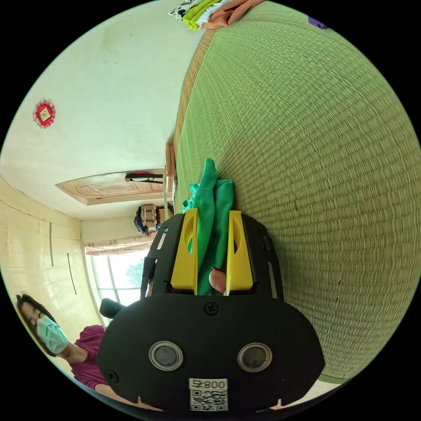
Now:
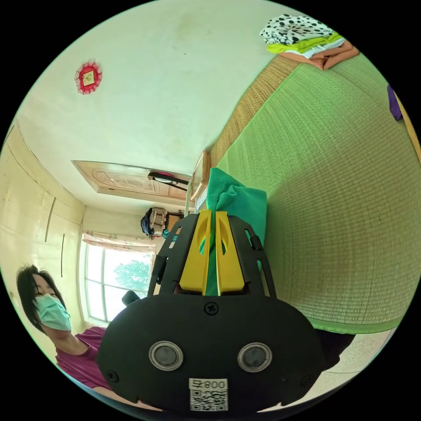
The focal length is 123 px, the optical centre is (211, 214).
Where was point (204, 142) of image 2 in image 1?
[164, 134]
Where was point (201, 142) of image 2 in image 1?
[161, 135]
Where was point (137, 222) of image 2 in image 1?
[131, 222]
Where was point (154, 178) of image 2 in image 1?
[131, 179]
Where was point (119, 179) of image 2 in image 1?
[102, 187]
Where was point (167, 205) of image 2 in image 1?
[154, 200]
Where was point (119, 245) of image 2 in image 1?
[120, 249]
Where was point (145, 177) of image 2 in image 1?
[123, 180]
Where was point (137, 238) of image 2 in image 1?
[135, 238]
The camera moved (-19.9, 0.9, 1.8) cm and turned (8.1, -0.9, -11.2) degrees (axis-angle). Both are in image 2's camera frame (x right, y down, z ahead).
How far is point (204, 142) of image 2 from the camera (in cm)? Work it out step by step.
Match in image 1: (164, 134)
Lens distortion: too large to triangulate
Depth ≈ 96.3 cm
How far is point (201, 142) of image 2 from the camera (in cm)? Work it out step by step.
Match in image 1: (161, 135)
Lens distortion: too large to triangulate
Depth ≈ 96.8 cm
